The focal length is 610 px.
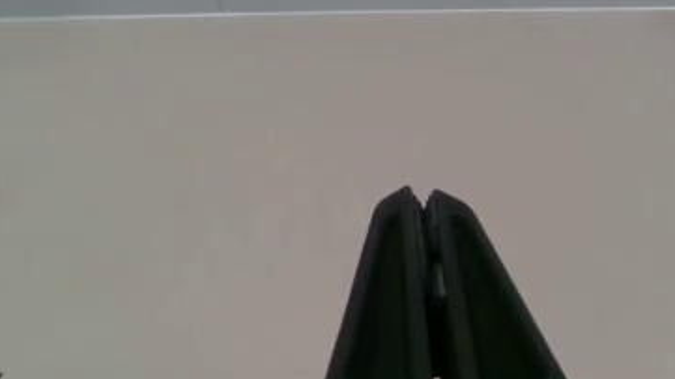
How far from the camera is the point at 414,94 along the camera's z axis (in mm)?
532

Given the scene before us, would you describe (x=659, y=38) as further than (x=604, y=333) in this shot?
Yes

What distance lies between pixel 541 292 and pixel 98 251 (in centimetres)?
28.1

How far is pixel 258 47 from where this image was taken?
60.7 cm

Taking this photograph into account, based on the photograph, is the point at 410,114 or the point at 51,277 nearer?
the point at 51,277

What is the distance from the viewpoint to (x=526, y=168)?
449mm

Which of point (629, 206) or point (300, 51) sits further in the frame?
point (300, 51)

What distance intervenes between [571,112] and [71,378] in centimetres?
41.4

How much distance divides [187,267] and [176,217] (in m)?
0.048

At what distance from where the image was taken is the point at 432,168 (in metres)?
0.452

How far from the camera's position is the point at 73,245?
1.341ft

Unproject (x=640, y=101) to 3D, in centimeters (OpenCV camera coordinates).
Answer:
(26.1, -7.6, 51.4)

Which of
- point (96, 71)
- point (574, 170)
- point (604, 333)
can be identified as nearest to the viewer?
point (604, 333)

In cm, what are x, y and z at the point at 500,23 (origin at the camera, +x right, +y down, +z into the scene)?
(16.8, -17.1, 62.9)

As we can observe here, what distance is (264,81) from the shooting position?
1.825ft

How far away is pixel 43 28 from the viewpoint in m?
0.666

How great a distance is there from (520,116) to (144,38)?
378 mm

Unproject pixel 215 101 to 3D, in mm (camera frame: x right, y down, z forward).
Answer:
(-102, -74, 535)

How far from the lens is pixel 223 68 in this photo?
577mm

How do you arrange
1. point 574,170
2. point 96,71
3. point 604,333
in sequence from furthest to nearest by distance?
point 96,71 > point 574,170 > point 604,333

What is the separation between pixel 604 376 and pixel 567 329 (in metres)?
0.033

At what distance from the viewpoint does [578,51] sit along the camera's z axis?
0.581m

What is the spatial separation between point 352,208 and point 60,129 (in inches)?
10.15
